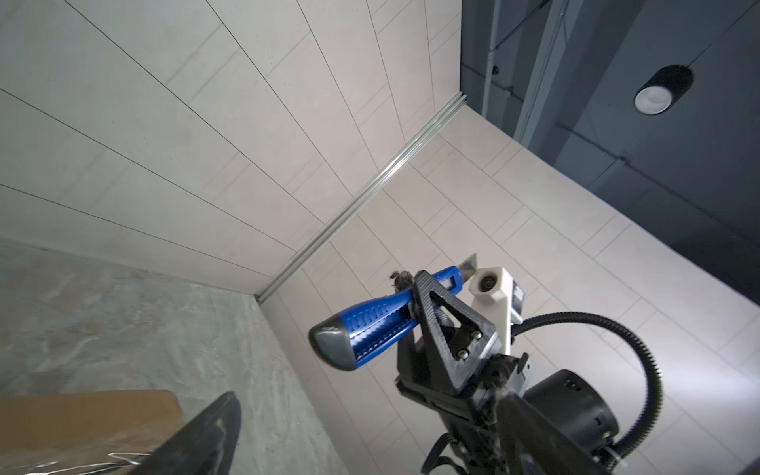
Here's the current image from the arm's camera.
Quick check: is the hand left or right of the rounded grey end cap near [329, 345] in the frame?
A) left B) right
B

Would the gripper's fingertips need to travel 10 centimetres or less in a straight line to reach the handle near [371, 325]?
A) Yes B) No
A

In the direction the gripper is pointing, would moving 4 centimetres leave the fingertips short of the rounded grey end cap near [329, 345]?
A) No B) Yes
B

